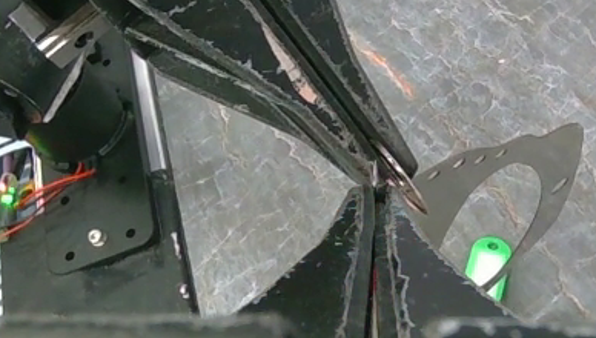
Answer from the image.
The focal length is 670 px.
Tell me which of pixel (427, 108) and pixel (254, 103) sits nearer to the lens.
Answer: pixel (254, 103)
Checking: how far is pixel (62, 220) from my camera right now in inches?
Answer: 17.5
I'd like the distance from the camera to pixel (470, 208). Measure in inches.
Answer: 15.2
